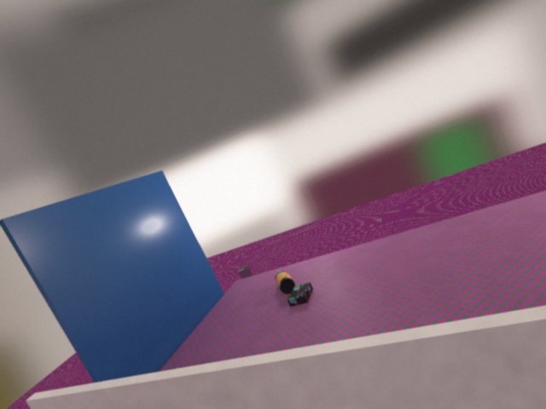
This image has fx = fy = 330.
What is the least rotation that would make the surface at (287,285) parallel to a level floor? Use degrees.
About 89 deg.
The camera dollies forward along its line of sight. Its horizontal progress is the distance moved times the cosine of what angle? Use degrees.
About 8 deg.
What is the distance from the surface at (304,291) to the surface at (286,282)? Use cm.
About 9.9 centimetres.
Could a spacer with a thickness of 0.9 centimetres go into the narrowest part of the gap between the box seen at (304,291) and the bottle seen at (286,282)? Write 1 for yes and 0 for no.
1
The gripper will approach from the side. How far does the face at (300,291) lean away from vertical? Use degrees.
About 89 deg.
